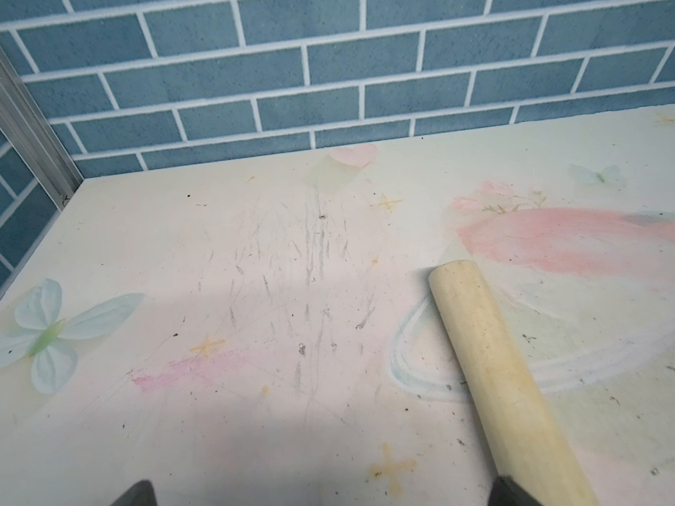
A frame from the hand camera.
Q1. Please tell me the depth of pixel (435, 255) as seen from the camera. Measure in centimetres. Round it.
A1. 27

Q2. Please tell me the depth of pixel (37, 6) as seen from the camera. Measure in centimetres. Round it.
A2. 30

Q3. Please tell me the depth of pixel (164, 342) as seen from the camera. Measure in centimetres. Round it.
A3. 22

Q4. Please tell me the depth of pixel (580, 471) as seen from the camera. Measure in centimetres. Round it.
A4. 14

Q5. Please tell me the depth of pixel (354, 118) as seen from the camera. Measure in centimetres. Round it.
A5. 40

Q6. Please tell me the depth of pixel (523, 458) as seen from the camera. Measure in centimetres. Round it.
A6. 15

